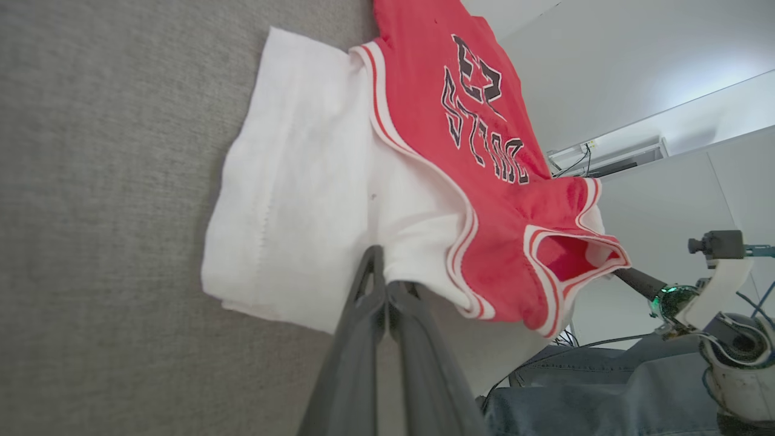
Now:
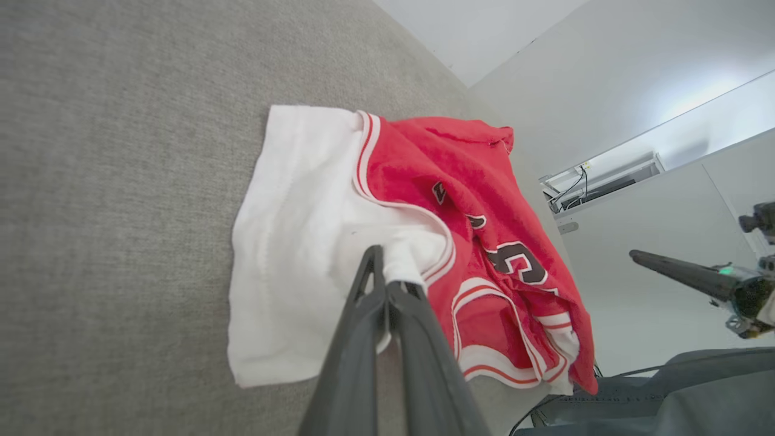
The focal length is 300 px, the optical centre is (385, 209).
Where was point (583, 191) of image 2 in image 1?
[584, 170]
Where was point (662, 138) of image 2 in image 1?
[670, 123]
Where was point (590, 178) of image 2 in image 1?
[593, 157]
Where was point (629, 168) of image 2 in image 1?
[634, 150]
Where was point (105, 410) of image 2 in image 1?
[172, 332]
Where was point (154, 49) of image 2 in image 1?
out of view
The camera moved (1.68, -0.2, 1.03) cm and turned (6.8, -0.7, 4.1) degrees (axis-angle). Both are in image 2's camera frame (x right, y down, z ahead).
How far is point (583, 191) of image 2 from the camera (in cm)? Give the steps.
Same point in image 1: (584, 170)
Lens distortion: small
Without the rotation = (584, 170) rotated by (-6.8, 0.7, -4.1) degrees = (585, 191)
Disparity in x = 585 - 583 = 2 px, too small to triangulate
Estimated depth ≈ 131.3 cm
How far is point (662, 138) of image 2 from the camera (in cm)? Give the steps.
Same point in image 1: (670, 123)
Lens distortion: too large to triangulate
Estimated depth ≈ 110.4 cm
